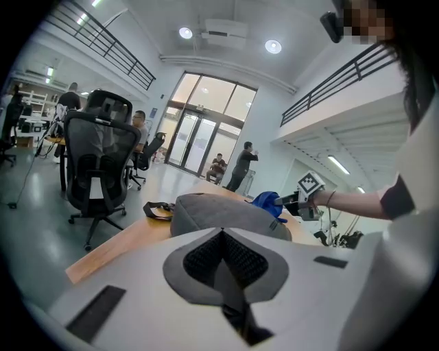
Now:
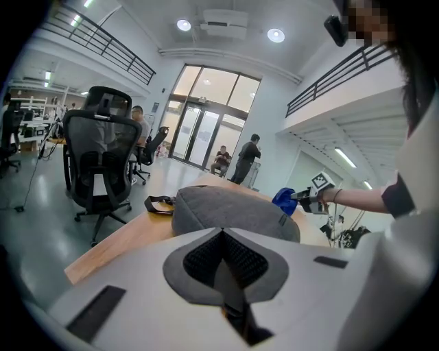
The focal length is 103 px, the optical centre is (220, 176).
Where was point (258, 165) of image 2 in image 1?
[253, 173]
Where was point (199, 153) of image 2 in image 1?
[195, 160]
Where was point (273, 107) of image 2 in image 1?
[268, 116]
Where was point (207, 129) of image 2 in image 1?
[203, 137]
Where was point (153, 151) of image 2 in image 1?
[149, 157]
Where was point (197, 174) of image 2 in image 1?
[193, 181]
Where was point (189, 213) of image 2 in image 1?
[188, 218]
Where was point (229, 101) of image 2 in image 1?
[226, 110]
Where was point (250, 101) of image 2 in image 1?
[246, 110]
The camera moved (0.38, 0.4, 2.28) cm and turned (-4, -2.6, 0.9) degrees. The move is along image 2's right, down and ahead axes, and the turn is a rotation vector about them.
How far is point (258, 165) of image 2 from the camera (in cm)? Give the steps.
Same point in image 1: (253, 173)
Lens distortion: small
Without the rotation = (253, 173) rotated by (4, 2.6, -0.9) degrees = (258, 165)
Parallax in x = 258 - 258 = 0 px, too small to triangulate
Depth by eye ≈ 365.8 cm
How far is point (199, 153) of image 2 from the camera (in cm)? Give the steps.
Same point in image 1: (195, 160)
Lens distortion: small
Without the rotation = (195, 160) rotated by (4, 2.6, -0.9) degrees = (199, 153)
Parallax in x = 199 - 199 = 0 px, too small to triangulate
Depth by eye ≈ 407.7 cm
